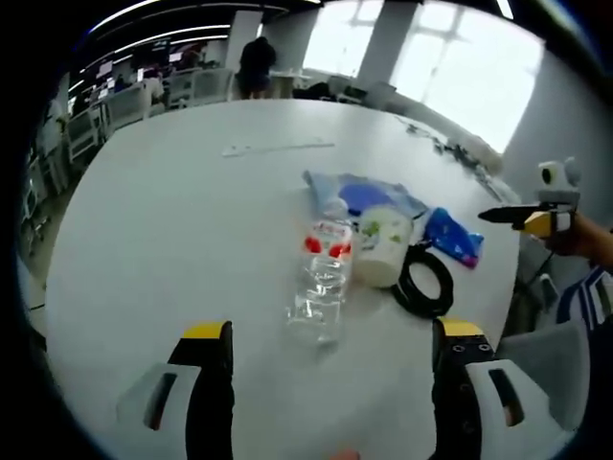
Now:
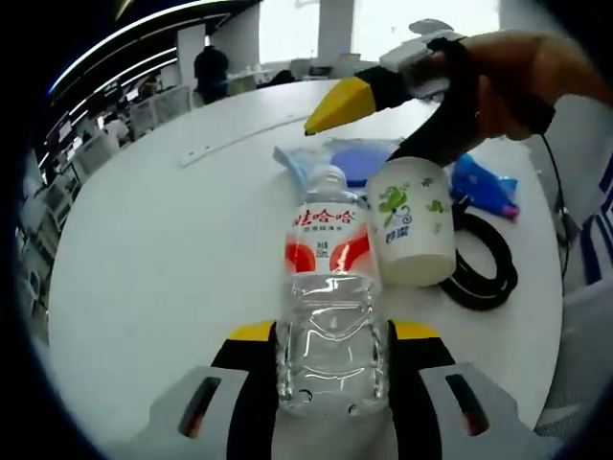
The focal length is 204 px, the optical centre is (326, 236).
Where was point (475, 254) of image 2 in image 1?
[423, 278]
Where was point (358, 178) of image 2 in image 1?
[356, 209]
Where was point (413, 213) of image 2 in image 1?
[380, 239]
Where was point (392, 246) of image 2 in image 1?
[363, 254]
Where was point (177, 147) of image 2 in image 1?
[220, 135]
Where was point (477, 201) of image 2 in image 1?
[443, 247]
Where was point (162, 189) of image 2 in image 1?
[207, 169]
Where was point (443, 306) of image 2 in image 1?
[390, 303]
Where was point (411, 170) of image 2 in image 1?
[387, 215]
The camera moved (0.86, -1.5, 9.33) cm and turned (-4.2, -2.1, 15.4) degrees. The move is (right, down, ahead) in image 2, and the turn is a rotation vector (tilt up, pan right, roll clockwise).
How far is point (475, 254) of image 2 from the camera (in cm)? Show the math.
Same point in image 1: (423, 278)
Lens distortion: too large to triangulate
Depth ≈ 16.5 cm
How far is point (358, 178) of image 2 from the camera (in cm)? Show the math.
Same point in image 1: (356, 209)
Lens distortion: small
With the camera's turn undone = (356, 209) rotated by (4.2, 2.1, -15.4) degrees = (354, 185)
Disparity in y = 185 - 178 = 7 px, too small to triangulate
Depth ≈ 21.2 cm
